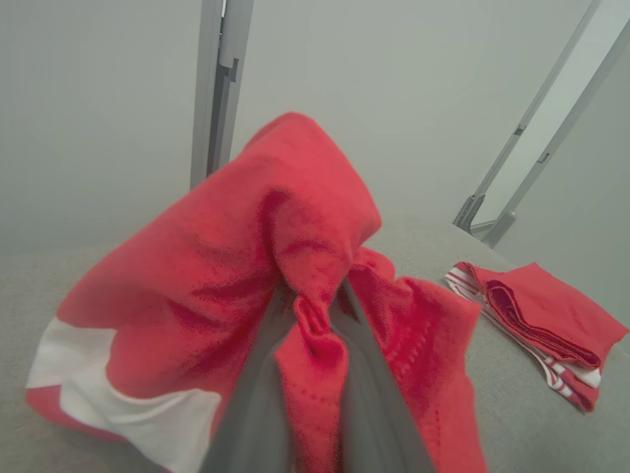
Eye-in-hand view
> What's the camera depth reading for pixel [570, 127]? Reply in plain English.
From the viewpoint of this photo, pixel [570, 127] is 35.8 in away.
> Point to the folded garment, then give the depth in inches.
[546, 321], 13.1 in
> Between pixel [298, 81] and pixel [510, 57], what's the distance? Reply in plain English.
The segment joining pixel [298, 81] and pixel [510, 57] has a length of 24.2 in.
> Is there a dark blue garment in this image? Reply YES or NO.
NO
